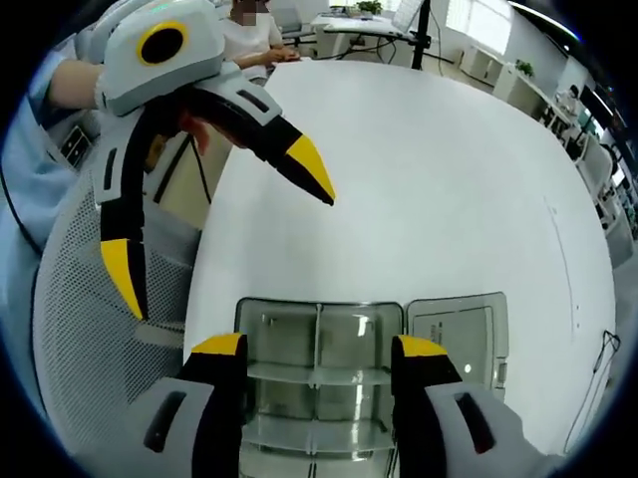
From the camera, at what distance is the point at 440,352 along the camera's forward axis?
77 mm

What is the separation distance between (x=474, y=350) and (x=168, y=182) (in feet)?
6.02

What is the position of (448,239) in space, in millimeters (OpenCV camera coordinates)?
(138, -4, 196)

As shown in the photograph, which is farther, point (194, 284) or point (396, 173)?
point (396, 173)

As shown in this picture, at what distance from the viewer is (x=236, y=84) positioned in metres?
0.10

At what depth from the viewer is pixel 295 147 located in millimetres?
122

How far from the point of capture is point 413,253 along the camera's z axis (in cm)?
19.2

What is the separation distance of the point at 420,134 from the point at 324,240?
0.23 metres

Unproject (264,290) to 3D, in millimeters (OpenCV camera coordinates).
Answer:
(-50, 43, 184)

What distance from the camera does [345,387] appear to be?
145mm

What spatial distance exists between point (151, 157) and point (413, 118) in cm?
172.5

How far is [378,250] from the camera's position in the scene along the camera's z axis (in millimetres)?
195

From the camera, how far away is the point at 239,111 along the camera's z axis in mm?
108

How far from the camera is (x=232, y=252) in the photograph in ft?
0.66

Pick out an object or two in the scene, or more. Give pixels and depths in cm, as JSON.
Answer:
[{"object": "box", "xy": [300, 330], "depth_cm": 16.8}]

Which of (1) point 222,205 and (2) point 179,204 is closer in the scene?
(1) point 222,205

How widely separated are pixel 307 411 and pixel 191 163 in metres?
1.75

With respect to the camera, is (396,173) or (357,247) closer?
(357,247)
